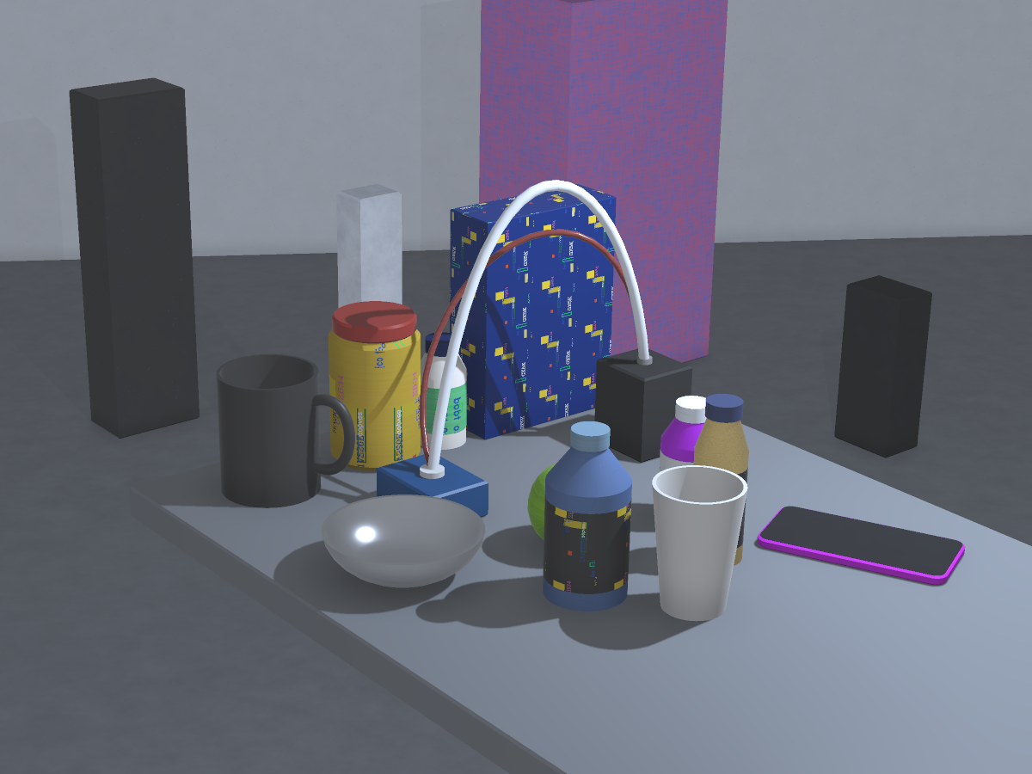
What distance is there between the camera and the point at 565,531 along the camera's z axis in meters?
1.48

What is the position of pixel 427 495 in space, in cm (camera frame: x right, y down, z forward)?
(-7.3, 9.1, 161.9)

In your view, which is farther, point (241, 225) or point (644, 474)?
point (241, 225)

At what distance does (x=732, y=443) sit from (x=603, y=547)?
0.467 ft

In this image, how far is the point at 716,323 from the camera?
4728 mm

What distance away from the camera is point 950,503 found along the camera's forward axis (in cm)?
377.0

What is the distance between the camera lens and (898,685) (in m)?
1.40

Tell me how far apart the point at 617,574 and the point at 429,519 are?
0.605ft

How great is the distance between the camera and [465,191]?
520.0cm

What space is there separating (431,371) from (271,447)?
190 mm

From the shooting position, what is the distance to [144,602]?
3.33 m

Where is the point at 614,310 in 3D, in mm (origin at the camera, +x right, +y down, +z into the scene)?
(216, -169, 4269)

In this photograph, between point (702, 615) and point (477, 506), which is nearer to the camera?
point (702, 615)

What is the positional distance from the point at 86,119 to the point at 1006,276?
2517mm

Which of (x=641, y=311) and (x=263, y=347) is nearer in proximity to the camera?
(x=641, y=311)

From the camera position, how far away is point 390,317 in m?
1.72

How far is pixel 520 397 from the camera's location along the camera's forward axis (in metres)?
1.83

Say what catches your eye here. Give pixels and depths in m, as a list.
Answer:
- box (532, 311): 1.804 m
- bowl (403, 538): 1.597 m
